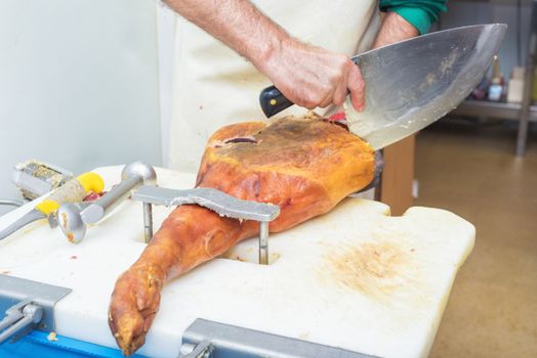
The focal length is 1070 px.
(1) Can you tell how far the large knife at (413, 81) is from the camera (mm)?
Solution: 1644 mm
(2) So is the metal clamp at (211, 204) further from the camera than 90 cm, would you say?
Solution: yep
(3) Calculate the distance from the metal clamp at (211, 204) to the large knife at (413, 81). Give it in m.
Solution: 0.397 m
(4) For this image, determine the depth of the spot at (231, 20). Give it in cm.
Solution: 163.7 cm
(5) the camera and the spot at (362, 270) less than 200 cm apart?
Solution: yep
